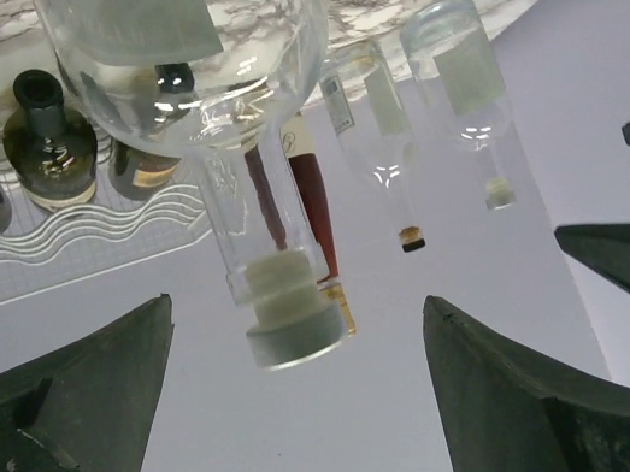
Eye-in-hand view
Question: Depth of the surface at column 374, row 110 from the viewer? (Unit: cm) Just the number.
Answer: 56.5

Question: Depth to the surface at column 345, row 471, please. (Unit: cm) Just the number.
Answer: 71.5

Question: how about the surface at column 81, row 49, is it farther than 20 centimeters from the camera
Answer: no

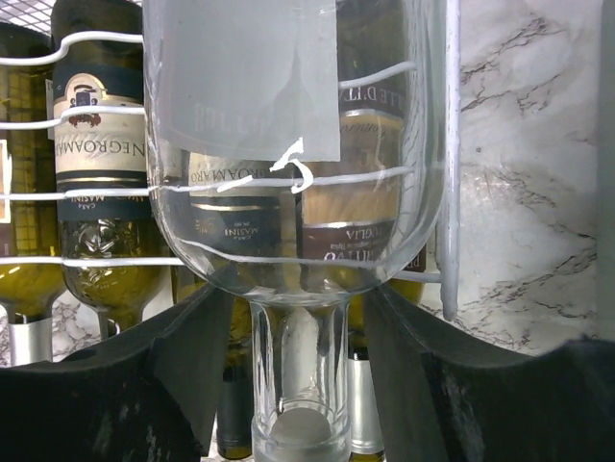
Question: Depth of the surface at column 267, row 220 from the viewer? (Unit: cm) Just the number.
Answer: 10.5

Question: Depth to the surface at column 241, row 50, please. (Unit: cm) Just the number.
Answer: 10.0

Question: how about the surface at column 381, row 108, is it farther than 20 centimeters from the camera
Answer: no

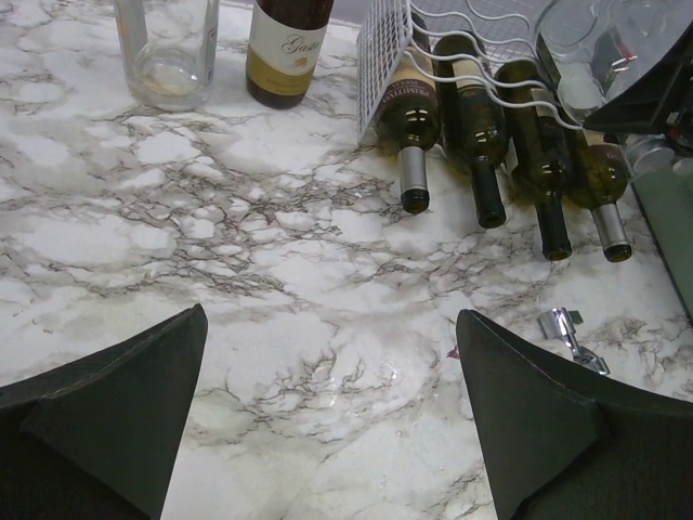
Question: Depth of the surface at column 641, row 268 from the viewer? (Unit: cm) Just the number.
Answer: 57.7

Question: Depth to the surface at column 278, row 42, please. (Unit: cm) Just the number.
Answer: 41.9

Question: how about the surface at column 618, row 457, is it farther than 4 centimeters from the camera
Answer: yes

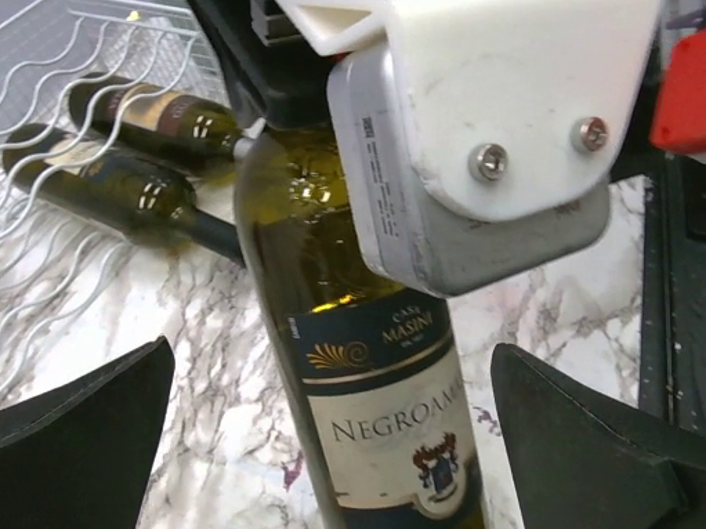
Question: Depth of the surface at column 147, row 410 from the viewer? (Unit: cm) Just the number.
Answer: 13.1

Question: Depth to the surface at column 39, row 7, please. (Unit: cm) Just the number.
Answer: 55.2

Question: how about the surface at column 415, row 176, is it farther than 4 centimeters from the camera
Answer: yes

